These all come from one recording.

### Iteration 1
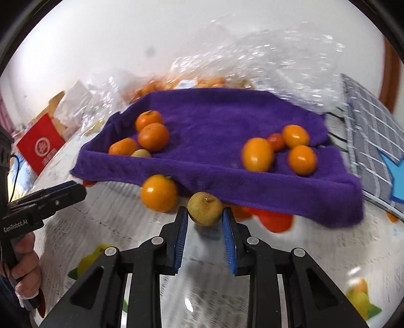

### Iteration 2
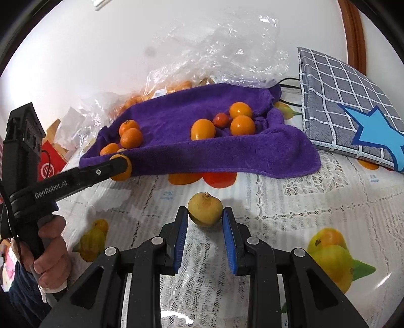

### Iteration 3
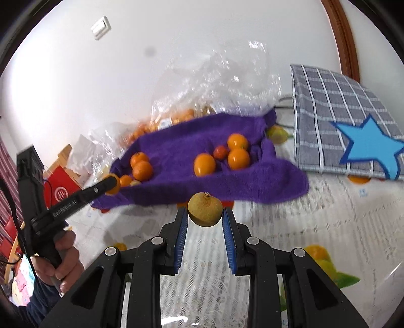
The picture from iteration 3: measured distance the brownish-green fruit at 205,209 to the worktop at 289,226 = 3.8 in
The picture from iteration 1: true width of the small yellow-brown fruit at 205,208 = 1.1 in
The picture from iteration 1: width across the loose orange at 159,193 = 1.4 in
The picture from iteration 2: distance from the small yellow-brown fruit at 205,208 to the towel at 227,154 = 2.6 in
